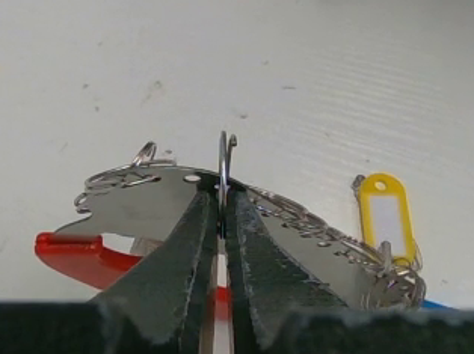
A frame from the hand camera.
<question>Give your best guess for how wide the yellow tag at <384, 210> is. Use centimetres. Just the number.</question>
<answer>2.2</answer>
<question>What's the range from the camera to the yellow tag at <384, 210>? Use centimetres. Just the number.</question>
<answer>27.8</answer>
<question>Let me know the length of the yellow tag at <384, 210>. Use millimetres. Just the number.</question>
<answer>43</answer>
